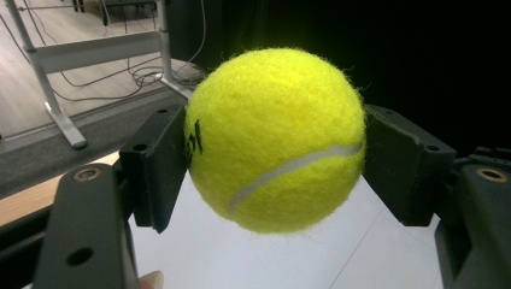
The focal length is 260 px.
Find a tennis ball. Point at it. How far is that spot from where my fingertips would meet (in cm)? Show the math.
Where the fingertips would meet: at (266, 133), depth ≈ 10.8 cm
Tennis ball: at (275, 118), depth ≈ 7.7 cm
Ahead = object depth − fingertip depth = 7.7 − 10.8 = -3.1 cm
Right of the fingertips ≈ 0.1 cm
Down from the fingertips ≈ -0.3 cm
Straight-line distance = √(ahead² + right² + down²) = √((-3.1)² + 0.1² + (-0.3)²) = 3.1 cm
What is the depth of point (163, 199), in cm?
8.4
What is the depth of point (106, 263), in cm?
4.8
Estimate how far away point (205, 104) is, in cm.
8.9
